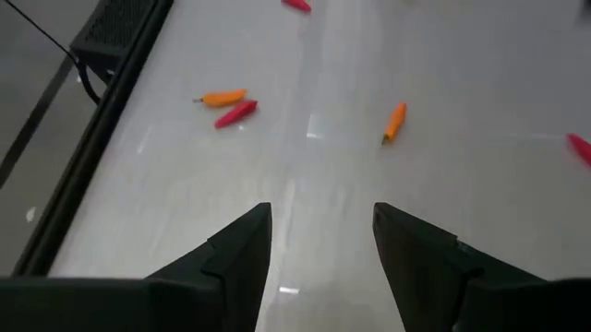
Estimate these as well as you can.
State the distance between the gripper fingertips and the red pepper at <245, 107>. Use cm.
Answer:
28.3
